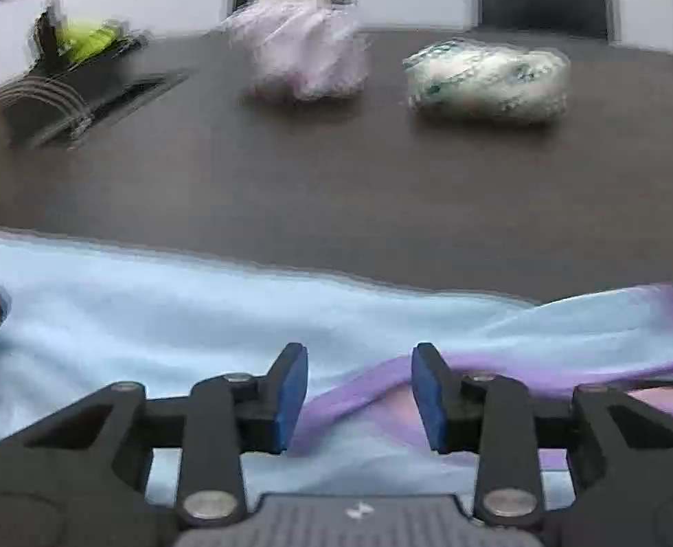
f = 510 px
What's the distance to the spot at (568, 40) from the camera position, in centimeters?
About 89.7 centimeters from the camera.
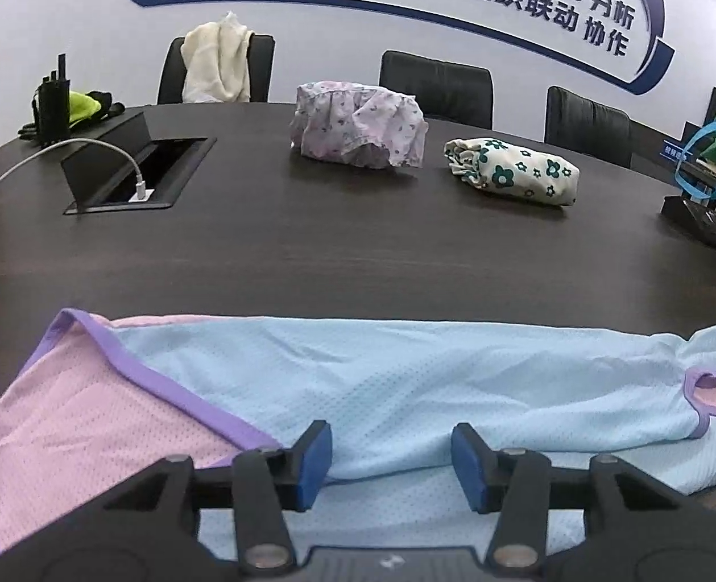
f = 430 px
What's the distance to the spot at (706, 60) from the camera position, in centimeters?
About 240.1 centimeters from the camera.
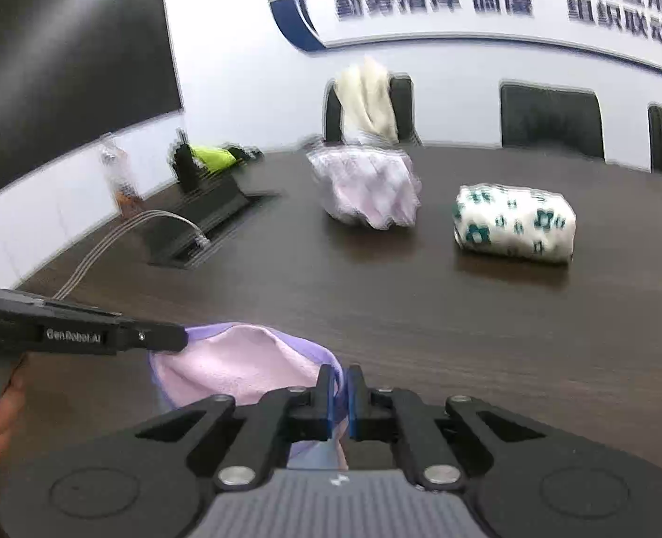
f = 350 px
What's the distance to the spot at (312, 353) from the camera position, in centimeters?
About 16.7 centimeters from the camera.
